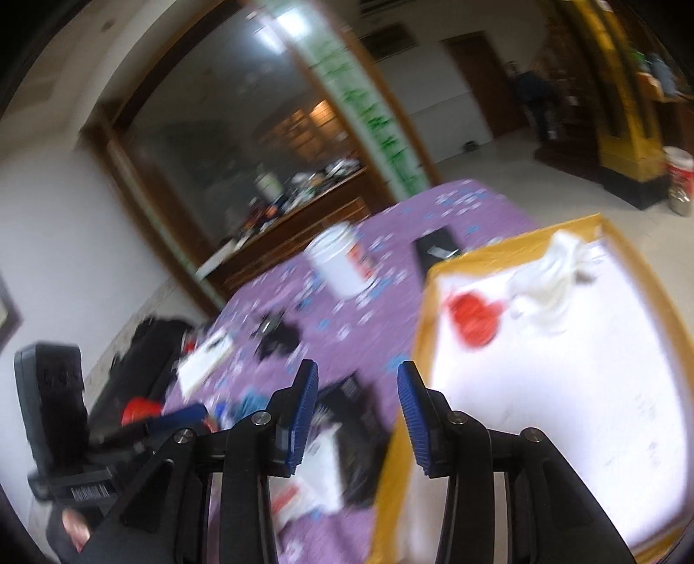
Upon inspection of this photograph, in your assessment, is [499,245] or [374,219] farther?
[374,219]

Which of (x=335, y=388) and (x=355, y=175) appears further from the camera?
(x=355, y=175)

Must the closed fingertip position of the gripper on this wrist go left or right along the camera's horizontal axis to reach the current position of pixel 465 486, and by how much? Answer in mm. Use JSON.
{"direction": "right", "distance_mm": 26}

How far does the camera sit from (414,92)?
3.300 m

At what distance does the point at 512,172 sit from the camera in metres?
2.286

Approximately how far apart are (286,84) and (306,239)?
871mm

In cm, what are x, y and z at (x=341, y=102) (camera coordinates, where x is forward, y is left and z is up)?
(108.3, 6.2, 99.4)

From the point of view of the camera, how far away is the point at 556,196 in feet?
5.172

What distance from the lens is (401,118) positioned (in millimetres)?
1030

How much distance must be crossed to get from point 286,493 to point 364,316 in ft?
0.886

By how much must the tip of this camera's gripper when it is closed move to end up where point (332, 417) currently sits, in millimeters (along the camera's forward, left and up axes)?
(91, 20, -69)

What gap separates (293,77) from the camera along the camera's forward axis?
0.995 meters

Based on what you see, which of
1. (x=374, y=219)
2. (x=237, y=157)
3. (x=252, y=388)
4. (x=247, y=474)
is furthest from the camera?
(x=237, y=157)

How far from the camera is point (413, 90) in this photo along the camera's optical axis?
10.774 feet

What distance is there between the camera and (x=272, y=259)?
1420 mm

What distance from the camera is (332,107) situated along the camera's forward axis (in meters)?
1.012

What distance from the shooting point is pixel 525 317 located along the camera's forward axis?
0.214 metres

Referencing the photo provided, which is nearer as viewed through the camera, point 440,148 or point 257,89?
point 257,89

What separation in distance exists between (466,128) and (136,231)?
4794 mm

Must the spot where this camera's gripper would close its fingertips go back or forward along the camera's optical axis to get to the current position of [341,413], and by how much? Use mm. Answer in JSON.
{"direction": "forward", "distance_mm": 88}

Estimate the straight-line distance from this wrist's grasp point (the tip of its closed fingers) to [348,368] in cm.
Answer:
20.4

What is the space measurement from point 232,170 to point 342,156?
66.1cm

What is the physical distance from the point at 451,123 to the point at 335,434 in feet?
15.834

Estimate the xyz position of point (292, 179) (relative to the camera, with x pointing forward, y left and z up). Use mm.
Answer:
(1313, 330, 641)

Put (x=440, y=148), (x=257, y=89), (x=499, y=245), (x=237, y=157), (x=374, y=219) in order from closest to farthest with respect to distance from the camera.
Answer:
(x=499, y=245) < (x=374, y=219) < (x=257, y=89) < (x=237, y=157) < (x=440, y=148)

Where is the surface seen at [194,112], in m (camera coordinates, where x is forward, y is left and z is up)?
(1.086, 0.946, 1.109)

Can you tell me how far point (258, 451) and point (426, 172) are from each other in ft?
4.668
